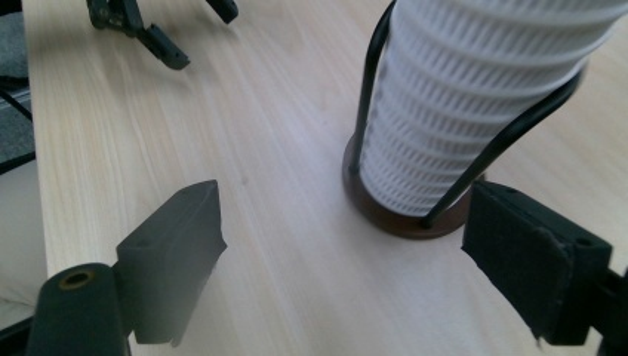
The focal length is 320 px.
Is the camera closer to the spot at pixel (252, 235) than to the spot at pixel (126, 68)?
yes
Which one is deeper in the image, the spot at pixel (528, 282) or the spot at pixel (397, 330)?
spot at pixel (397, 330)
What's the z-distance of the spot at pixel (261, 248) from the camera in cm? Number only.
23.0
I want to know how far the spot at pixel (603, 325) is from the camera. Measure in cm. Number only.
6.2
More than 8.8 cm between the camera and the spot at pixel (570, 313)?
no
